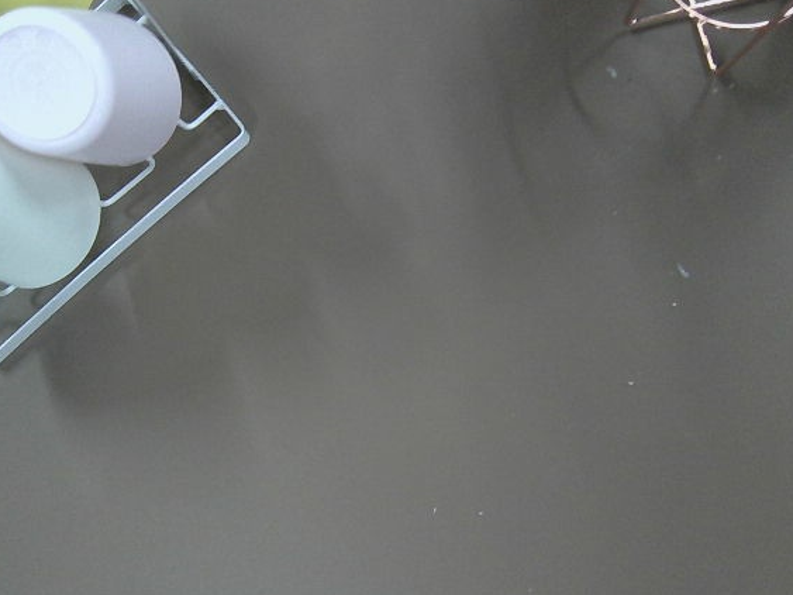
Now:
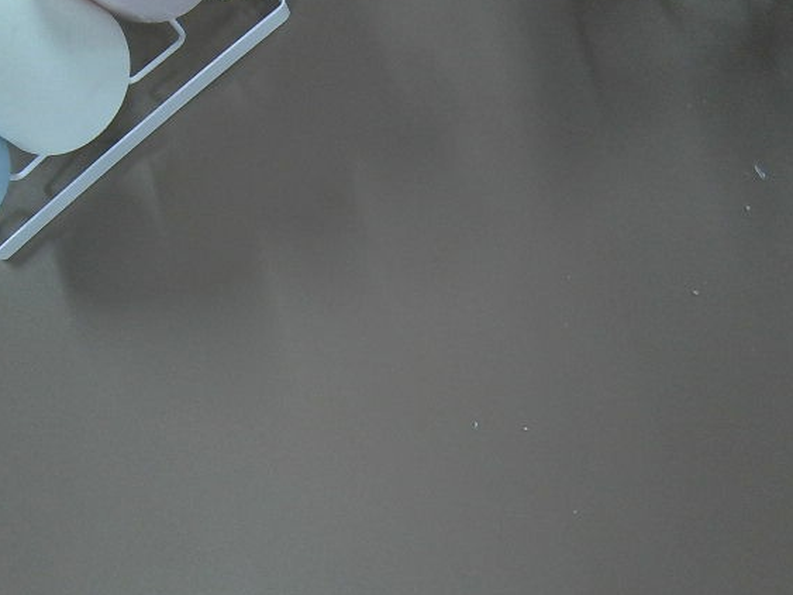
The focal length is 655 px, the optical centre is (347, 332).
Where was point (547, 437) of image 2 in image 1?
[497, 522]
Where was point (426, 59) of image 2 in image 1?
[374, 177]
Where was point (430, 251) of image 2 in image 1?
[383, 351]
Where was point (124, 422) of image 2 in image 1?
[106, 516]
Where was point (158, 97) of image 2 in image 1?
[133, 216]
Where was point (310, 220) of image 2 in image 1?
[274, 325]
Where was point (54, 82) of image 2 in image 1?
[31, 235]
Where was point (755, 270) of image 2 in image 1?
[681, 362]
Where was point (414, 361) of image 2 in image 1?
[372, 453]
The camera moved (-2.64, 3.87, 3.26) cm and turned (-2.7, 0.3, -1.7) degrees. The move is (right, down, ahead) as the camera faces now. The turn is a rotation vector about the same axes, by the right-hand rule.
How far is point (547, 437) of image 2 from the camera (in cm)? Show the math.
In image 1: (497, 522)
Lens distortion: small
Corrected for the turn = (497, 522) rotated by (2.7, -0.3, 1.7) degrees = (486, 493)
Shift in x = 486 - 547 = -61 px
Pixels from centre = 486 - 347 = 139 px
Depth = (focal length * move right - pixels from centre * move ahead) / shift = (655 * (-2.64) - 139 * 3.26) / (-61) = (-1729.2 - 453.14) / (-61) = -2182.34 / (-61) = 35.8 cm
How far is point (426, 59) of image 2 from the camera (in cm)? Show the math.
In image 1: (374, 177)
Lens distortion: small
Corrected for the turn = (374, 177) rotated by (2.7, -0.3, 1.7) degrees = (376, 145)
Shift in y = 145 - 59 = 86 px
Pixels from centre = 145 - 332 = -187 px
Depth = (focal length * move down - pixels from centre * move ahead) / shift = (655 * 3.87 - (-187) * 3.26) / 86 = (2534.85 - (-609.62)) / 86 = 3144.47 / 86 = 36.6 cm
